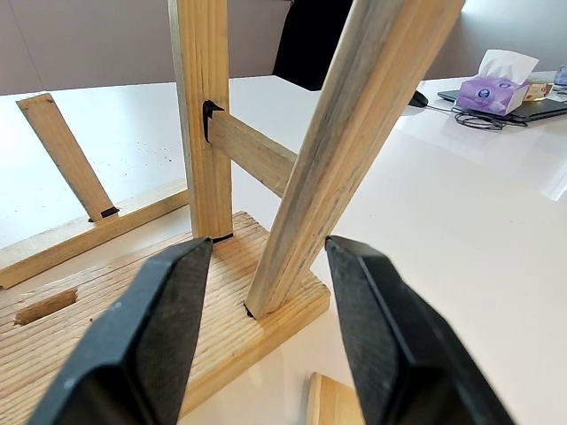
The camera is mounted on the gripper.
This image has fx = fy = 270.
Does the spot at (249, 305) lie beyond 4 in of the camera? yep
How far is the spot at (306, 335) to the spot at (249, 305)? The distance separating the spot at (306, 335) and the spot at (249, 305) is roughly 2.1 in.
At what distance from the camera does the spot at (246, 323) appear? Seen from the camera, the spot at (246, 323) lies at a depth of 7.5 in.
Camera-to-spot at (350, 181) range? The spot at (350, 181) is at a depth of 4.8 in.
